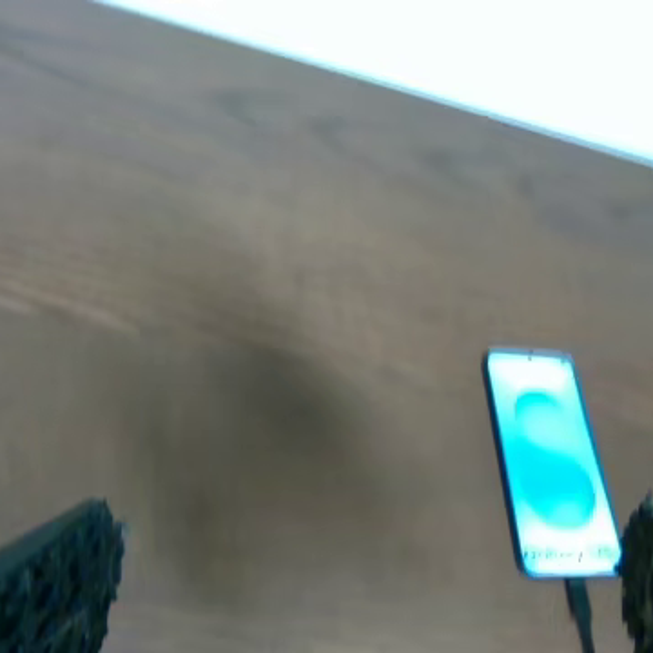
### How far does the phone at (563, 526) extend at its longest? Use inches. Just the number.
6.5

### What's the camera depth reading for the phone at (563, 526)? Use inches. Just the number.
14.9

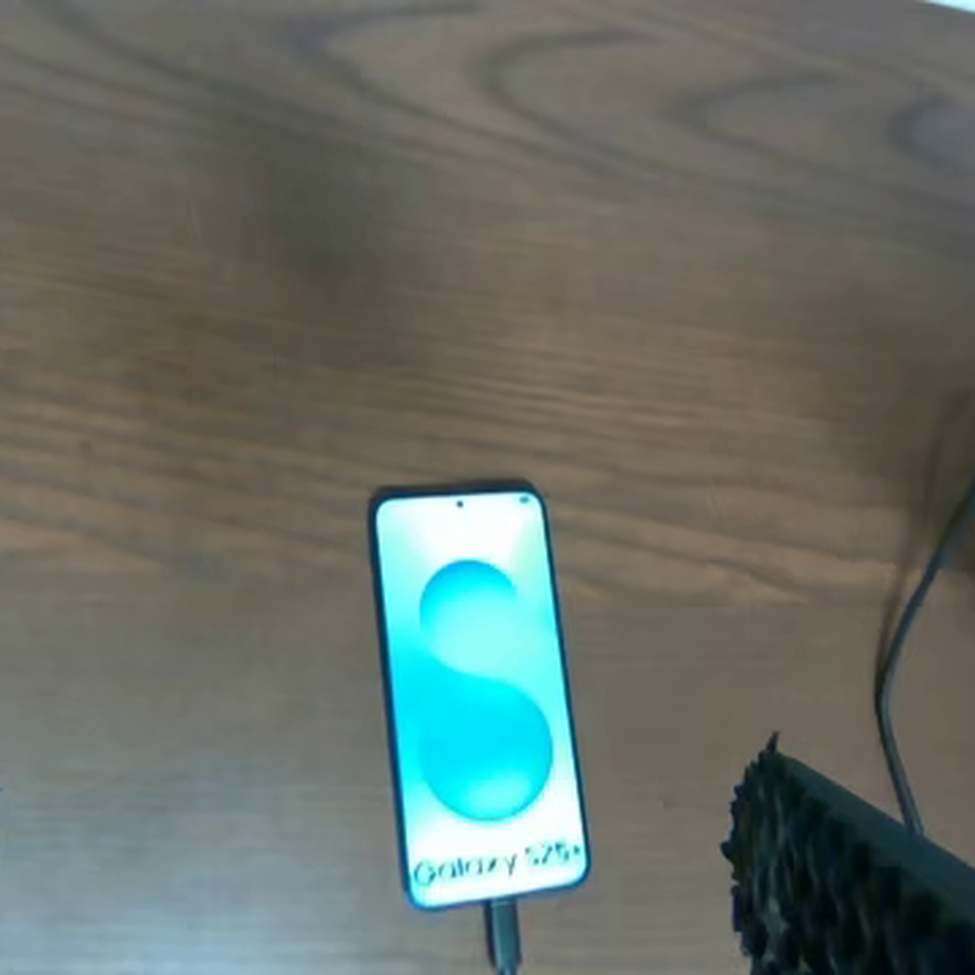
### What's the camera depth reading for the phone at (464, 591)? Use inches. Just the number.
13.9

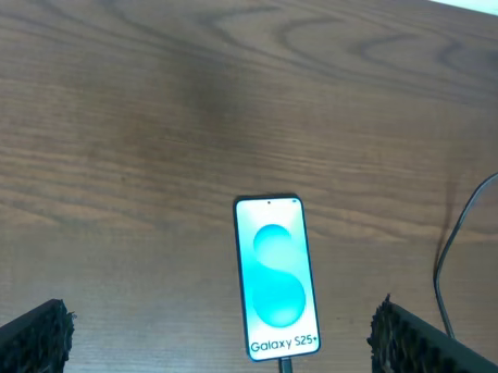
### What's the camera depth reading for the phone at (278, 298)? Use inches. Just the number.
13.7

